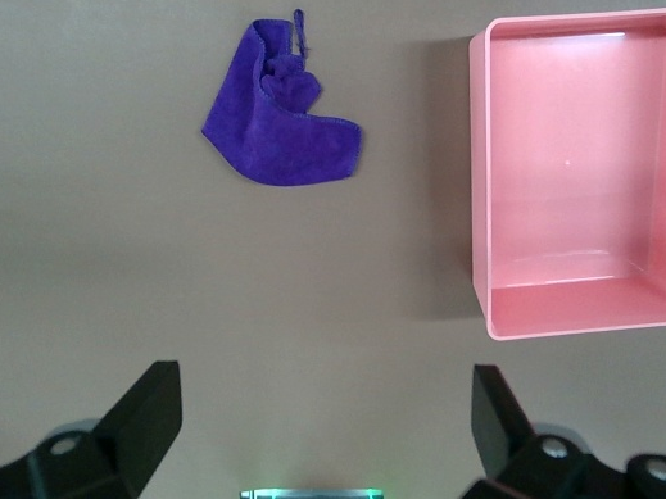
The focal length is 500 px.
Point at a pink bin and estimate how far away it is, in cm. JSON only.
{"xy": [602, 112], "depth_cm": 56.1}
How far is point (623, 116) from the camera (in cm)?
56.4
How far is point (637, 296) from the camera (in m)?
0.57
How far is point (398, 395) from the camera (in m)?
0.64
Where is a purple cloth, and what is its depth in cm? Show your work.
Position in the image: (261, 127)
Endpoints: (238, 45), (308, 184)
Size in pixels = sqrt((308 - 238)^2 + (184 - 45)^2) = 156 px
Physical size: about 16.7 cm
Distance = focal length * physical size / size in pixels = 500 * 16.7 / 156 = 53.5 cm
